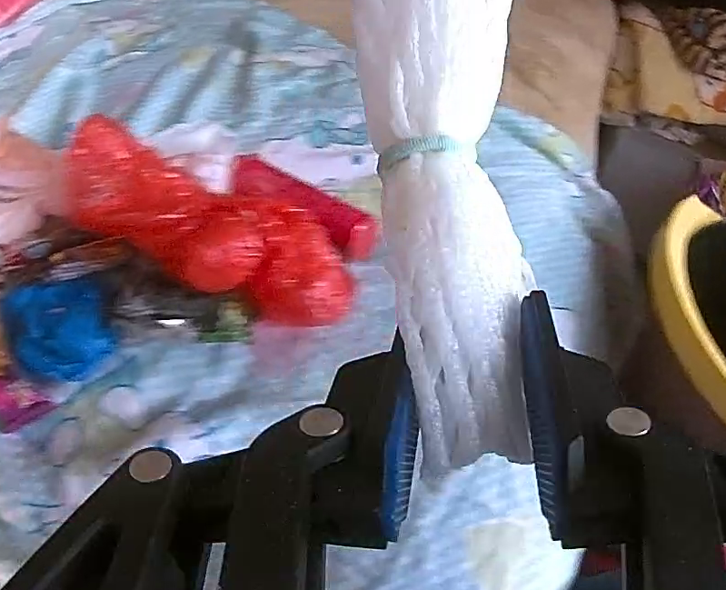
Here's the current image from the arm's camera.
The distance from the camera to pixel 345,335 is 28.0 cm.
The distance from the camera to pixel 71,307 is 24.2 cm.
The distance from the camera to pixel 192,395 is 25.0 cm.
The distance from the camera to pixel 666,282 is 29.6 cm.
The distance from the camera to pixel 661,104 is 79.5 cm.
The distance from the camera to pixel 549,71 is 53.3 cm.
